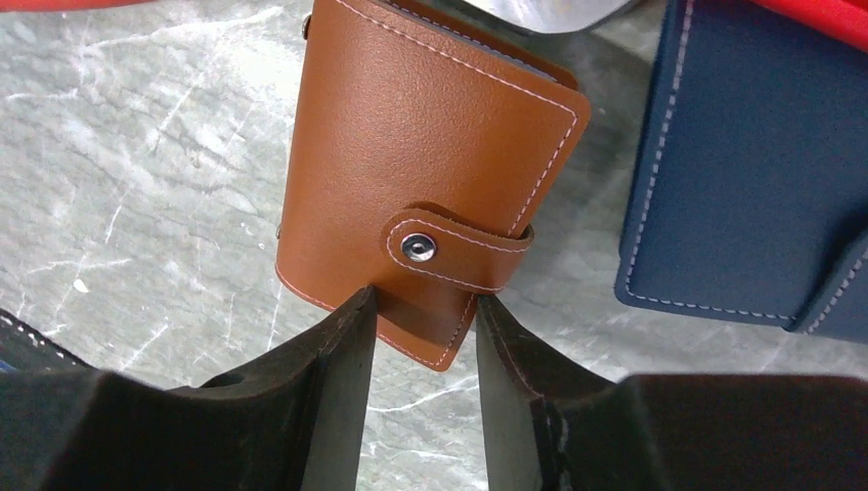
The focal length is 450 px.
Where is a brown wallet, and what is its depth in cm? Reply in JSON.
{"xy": [441, 120], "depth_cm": 10.5}
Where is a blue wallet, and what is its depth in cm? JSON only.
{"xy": [745, 235], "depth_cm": 10.0}
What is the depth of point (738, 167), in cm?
9.4
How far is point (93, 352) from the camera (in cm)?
27.6
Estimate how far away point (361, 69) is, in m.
0.104
